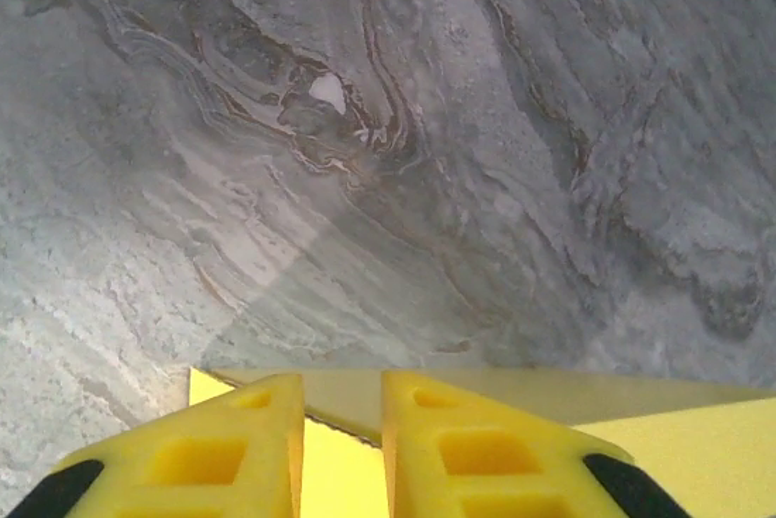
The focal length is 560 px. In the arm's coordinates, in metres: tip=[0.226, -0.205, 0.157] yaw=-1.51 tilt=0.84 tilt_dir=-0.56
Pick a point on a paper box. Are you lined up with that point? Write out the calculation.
Paper box: pixel (677, 453)
Spot straight below the gripper: (133, 350)
Gap right in the image ≈ 0.131 m
Gap up in the image ≈ -0.028 m
Image right, in the arm's axes = (cos(yaw), sin(yaw)) = (cos(-1.51), sin(-1.51)) = (0.061, -0.998)
Image up, in the arm's axes = (-sin(yaw), cos(yaw)) = (0.998, 0.061)
Move = gap right × image right + gap up × image up = 0.131 × (0.061, -0.998) + (-0.028) × (0.998, 0.061) = (-0.020, -0.132) m
New position = tip + move = (0.226, -0.205) + (-0.020, -0.132) = (0.206, -0.337) m
Distance to move = √((-0.020)² + (-0.132)²) = 0.134 m
Lined up (within 0.02 m)? 0.134 ≥ 0.02, so no
